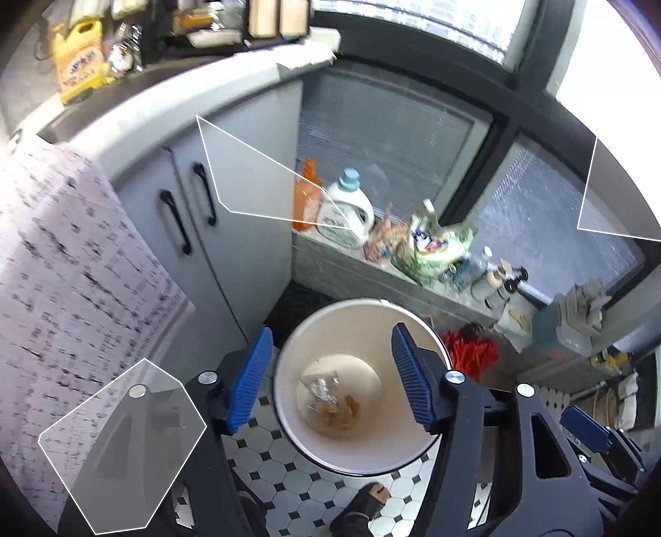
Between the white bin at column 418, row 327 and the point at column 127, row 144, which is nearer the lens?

The point at column 127, row 144

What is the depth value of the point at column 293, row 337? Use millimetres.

311 millimeters

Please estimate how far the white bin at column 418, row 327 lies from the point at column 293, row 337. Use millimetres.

175 millimeters

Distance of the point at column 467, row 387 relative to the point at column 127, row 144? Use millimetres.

296 millimeters

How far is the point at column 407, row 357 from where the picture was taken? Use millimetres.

93 millimeters

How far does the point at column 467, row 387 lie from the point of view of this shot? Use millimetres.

67 millimeters

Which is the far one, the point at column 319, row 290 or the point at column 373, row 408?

The point at column 319, row 290

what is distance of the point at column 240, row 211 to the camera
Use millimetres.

458 millimeters

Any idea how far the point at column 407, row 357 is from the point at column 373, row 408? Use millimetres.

459 millimeters

